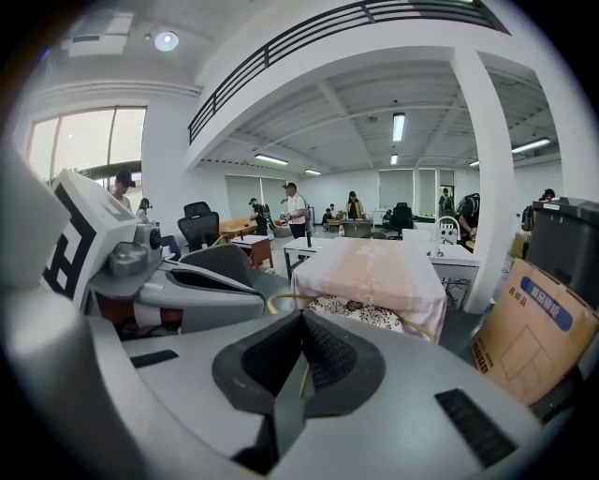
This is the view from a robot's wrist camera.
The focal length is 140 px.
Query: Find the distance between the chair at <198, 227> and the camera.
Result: The camera is 1.48 metres from the chair at <198, 227>.
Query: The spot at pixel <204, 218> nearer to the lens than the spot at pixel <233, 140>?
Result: yes
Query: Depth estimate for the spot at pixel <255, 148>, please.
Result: The depth is 3.16 metres.
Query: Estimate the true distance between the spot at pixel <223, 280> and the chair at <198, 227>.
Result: I'd say 1.78 metres.
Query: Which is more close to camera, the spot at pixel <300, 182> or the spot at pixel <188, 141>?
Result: The spot at pixel <188, 141> sits closer.
